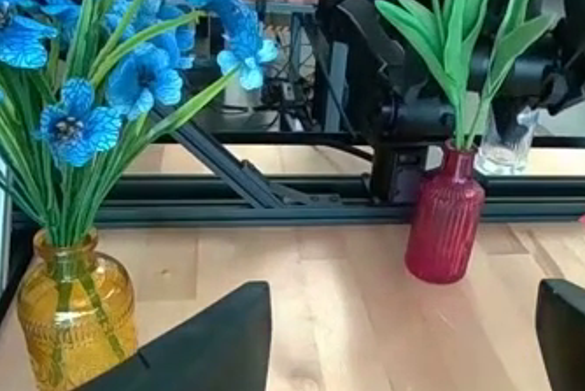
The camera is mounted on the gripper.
**If the red vase at (x=449, y=200) slid sideways at a constant speed, which way, left or right, would get it out of the photo sooner?**
right

**Suppose the image is mirrored so that its top and bottom trade places. Is the small amber vase at (x=76, y=286) then on the left or right side?**
left

**Which way would a fan aimed from the red vase at (x=449, y=200) at the small amber vase at (x=76, y=286) push the air, left or right as seen by the camera?**
left

**With y pointing up, when moving the mouse from the small amber vase at (x=76, y=286) to the red vase at (x=449, y=200), is the vertical offset negative or positive?**
positive

**Using screen coordinates where y increases downward, is the dy needed to move a cursor from the red vase at (x=449, y=200) to the small amber vase at (x=76, y=286) positive or negative?**
positive

